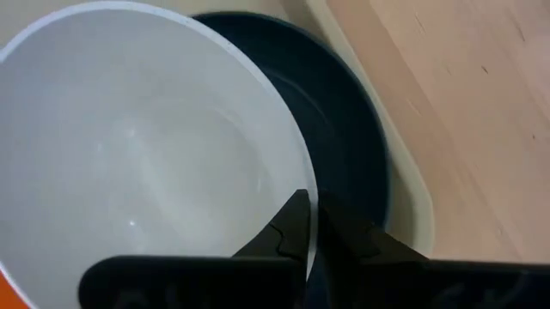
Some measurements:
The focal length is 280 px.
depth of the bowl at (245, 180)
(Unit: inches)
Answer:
That's 5.7 in.
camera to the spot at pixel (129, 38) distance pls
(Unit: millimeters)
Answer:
Somewhere near 111 mm.
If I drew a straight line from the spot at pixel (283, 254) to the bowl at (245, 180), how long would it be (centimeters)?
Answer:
Approximately 8.6 cm.
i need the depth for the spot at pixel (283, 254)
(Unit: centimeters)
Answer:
Looks like 6.0 cm.
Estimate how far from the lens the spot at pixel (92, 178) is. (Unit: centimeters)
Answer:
The depth is 15.0 cm.
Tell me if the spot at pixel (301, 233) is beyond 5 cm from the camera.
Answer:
yes
